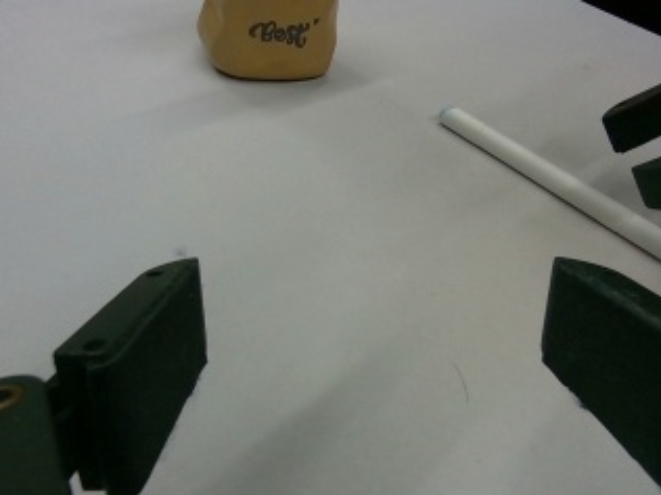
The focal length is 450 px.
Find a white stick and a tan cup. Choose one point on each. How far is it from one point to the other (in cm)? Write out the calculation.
White stick: at (574, 193), depth ≈ 23.9 cm
Tan cup: at (266, 36), depth ≈ 25.2 cm
Difference across the image ≈ 18.8 cm
Depth difference = 25.2 − 23.9 = 1.3 cm
Total distance = √(difference across the image² + depth difference²) = √(18.8² + 1.3²) = 18.8 cm
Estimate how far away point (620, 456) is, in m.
0.154
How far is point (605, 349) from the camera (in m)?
0.079
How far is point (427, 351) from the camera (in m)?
0.170
